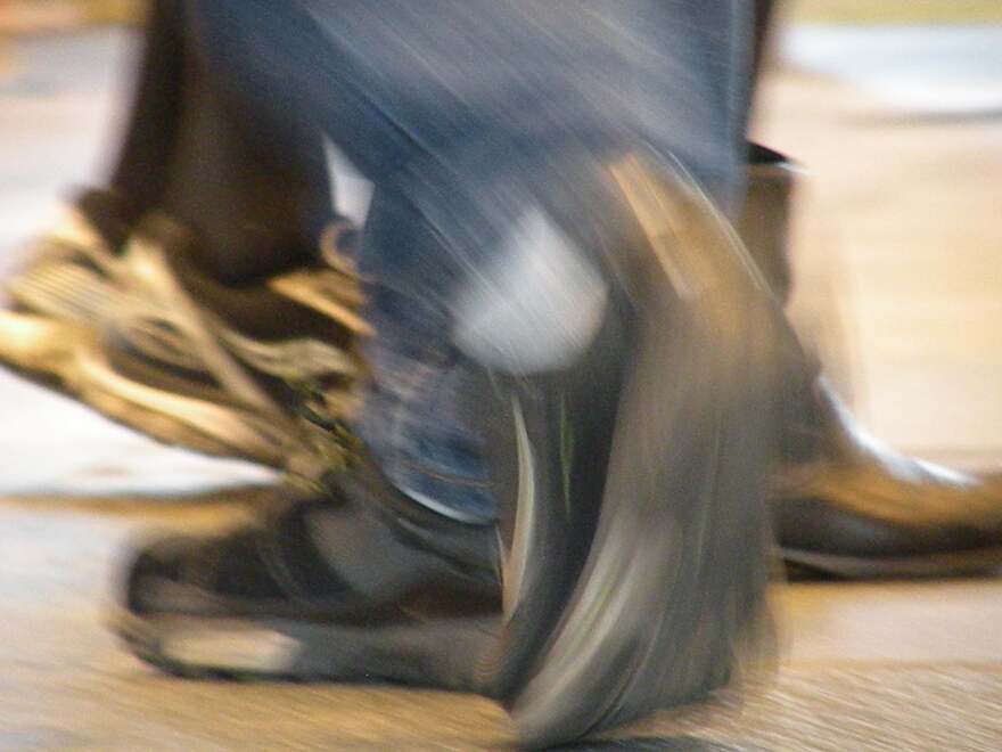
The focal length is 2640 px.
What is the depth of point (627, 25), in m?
1.214
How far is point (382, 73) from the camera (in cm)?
120.5
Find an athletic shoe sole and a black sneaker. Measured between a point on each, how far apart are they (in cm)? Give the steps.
Athletic shoe sole: pixel (310, 648), depth ≈ 148.4 cm
Black sneaker: pixel (320, 593), depth ≈ 148.1 cm
Gap in the image plane ≈ 3.2 cm
Depth gap = 148.4 - 148.1 = 0.3 cm
Total distance = sqrt(gap in the image plane^2 + depth gap^2) = sqrt(3.2^2 + 0.3^2) = 3.2 cm
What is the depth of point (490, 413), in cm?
125.6
